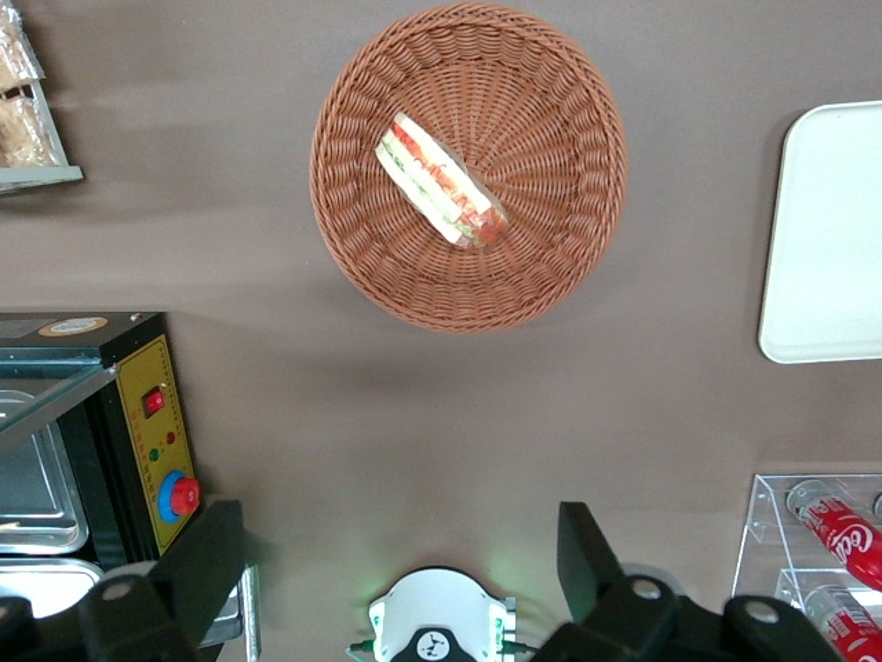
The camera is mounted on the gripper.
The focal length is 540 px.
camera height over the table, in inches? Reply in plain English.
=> It's 22 inches up.
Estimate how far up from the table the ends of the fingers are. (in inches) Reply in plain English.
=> I'd estimate 17 inches.
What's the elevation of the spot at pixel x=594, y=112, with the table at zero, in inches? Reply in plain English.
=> Its height is 2 inches.
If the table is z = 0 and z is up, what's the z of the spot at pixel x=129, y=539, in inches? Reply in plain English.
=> Its height is 5 inches.
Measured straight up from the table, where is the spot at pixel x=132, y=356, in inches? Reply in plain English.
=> It's 3 inches up.
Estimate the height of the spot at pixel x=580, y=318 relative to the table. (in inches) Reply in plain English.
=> Its height is 0 inches.
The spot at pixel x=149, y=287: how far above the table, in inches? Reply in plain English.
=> Its height is 0 inches.
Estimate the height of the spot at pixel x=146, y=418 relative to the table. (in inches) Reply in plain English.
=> It's 3 inches up.
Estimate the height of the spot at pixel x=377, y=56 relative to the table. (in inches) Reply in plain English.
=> Its height is 2 inches.
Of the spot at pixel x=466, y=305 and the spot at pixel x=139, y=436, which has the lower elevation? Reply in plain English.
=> It's the spot at pixel x=466, y=305.
